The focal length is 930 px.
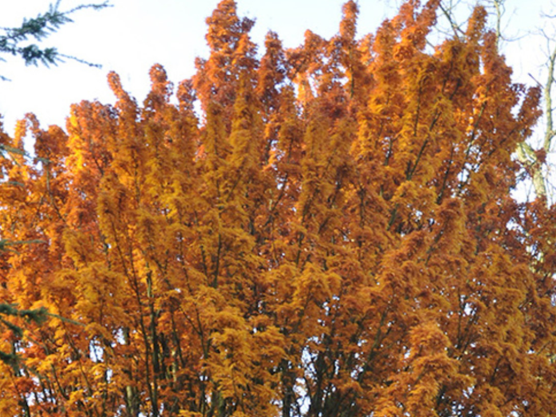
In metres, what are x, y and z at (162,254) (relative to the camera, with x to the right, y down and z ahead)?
(-1.11, 0.44, 8.92)

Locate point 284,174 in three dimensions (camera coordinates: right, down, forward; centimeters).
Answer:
(7, -37, 998)

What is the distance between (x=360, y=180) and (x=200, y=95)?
144 inches

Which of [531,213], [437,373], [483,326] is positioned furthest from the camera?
[531,213]

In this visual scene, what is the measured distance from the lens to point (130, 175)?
9.49 metres

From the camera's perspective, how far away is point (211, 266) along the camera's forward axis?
9.11 m

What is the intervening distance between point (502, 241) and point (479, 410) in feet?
8.02

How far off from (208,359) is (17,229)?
3.47m

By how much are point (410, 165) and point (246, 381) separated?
324 cm

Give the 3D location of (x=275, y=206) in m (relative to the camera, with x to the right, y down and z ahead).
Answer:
(-0.02, -0.02, 9.83)

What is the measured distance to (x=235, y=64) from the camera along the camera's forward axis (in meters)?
12.0

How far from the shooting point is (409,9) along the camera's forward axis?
12.1 metres

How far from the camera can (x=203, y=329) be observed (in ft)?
28.5

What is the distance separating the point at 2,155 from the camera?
22.9ft

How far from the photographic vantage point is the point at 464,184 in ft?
35.2

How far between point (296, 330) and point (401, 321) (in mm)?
998

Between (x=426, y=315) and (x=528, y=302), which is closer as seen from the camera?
(x=426, y=315)

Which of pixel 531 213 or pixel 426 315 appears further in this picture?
pixel 531 213

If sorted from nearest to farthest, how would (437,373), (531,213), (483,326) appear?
1. (437,373)
2. (483,326)
3. (531,213)

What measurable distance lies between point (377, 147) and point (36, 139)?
4286 mm

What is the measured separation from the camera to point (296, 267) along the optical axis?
882 centimetres

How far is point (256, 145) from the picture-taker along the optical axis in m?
9.58

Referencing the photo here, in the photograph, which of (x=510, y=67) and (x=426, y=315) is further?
(x=510, y=67)
